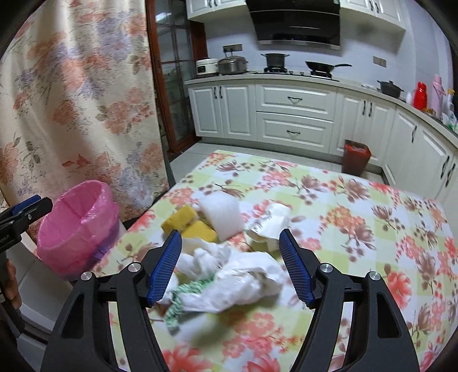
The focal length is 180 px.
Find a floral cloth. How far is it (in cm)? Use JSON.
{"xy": [358, 225], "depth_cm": 26.9}
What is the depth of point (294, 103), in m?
1.329
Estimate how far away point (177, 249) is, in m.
0.105
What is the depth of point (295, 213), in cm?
31.6
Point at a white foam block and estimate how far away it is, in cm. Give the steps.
Location: (220, 207)
Edge pixels: (209, 221), (239, 205)
Apparent size = sqrt((239 - 209)**2 + (221 - 205)**2) = 34 px
Real size ~ 5.4 cm
Distance from the camera = focal length * real size / apparent size = 180 * 5.4 / 34 = 28.6 cm
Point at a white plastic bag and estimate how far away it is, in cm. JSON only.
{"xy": [252, 275], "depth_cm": 17.6}
